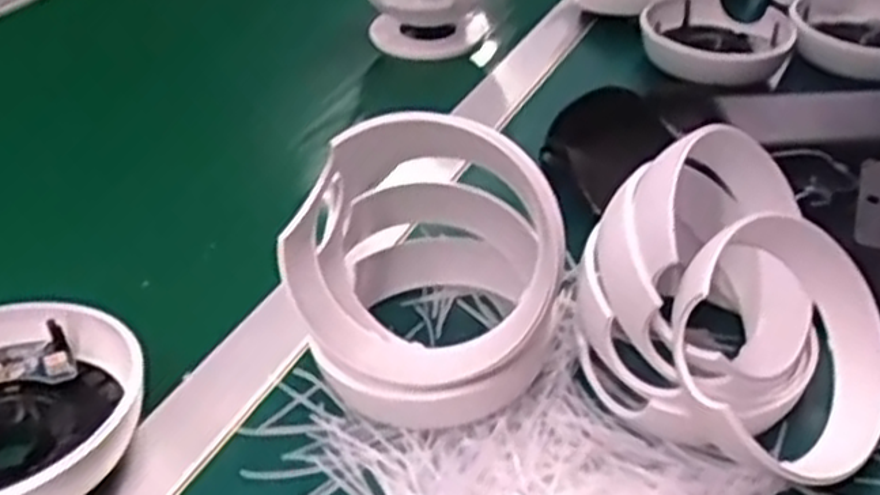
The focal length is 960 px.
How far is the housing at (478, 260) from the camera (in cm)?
44.6
